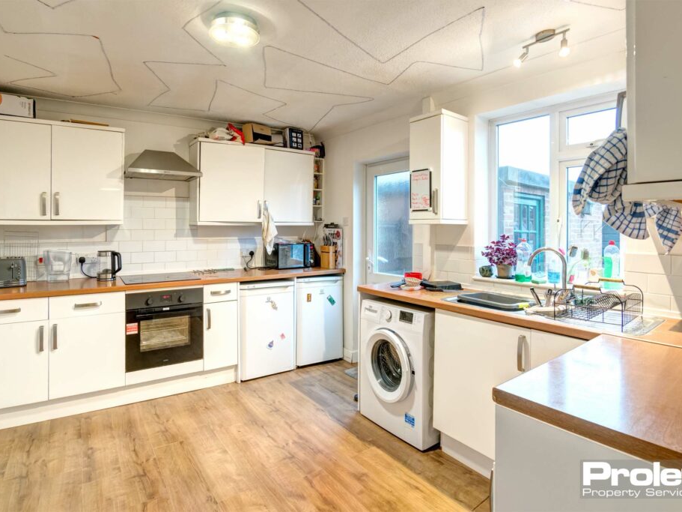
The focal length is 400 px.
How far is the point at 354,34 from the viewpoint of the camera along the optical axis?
2083 mm

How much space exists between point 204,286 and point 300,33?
6.55 ft

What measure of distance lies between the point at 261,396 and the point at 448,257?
5.92 ft

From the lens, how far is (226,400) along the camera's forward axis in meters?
3.06

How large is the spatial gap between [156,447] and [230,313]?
1.16 metres

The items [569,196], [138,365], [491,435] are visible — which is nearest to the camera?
[491,435]

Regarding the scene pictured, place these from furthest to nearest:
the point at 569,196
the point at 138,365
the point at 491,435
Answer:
the point at 138,365
the point at 569,196
the point at 491,435

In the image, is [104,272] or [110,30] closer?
[110,30]

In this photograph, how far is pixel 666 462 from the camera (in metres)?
0.77

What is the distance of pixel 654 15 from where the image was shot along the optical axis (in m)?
0.82

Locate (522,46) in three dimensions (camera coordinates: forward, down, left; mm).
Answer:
(2173, -1132, -980)

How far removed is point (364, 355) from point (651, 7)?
2.26m

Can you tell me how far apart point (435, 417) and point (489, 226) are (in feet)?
4.60

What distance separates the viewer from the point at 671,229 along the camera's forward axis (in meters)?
1.72

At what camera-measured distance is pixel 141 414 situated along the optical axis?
2.82 metres

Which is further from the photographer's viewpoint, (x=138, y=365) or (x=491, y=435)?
(x=138, y=365)

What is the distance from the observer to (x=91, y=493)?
198 centimetres

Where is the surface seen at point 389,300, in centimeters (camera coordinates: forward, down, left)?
(276, 30, -33)

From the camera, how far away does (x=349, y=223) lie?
390cm

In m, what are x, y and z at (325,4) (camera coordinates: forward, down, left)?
(1.80, -1.13, 0.07)

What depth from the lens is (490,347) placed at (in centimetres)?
202

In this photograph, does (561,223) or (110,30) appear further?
(561,223)

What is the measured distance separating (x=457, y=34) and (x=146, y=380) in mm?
3075
